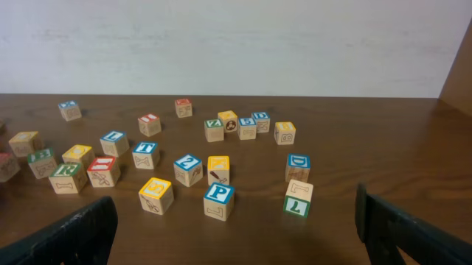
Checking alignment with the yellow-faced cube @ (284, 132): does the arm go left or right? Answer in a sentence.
Compared with the jaws, the yellow-faced cube @ (284, 132) is off to the right.
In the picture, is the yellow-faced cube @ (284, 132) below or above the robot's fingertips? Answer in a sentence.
The yellow-faced cube @ (284, 132) appears above the robot's fingertips in the picture.
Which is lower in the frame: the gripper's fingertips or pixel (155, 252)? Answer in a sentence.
Pixel (155, 252) is lower in the frame.
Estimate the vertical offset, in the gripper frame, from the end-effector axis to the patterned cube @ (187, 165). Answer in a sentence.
In the end effector's frame, the vertical correction needed to align with the patterned cube @ (187, 165) is 11.1 centimeters down.
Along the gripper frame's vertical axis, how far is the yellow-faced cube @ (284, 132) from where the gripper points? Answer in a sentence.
The TCP, moving up or down in the tool frame to center on the yellow-faced cube @ (284, 132), needs to go 10.6 centimeters down.
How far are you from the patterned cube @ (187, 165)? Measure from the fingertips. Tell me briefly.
Distance from the fingertips to the patterned cube @ (187, 165): 24.7 centimeters.
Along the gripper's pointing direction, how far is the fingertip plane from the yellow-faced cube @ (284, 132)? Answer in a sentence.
Counting only the direction the gripper points, the yellow-faced cube @ (284, 132) is ahead of the jaw tips by 31.5 centimeters.
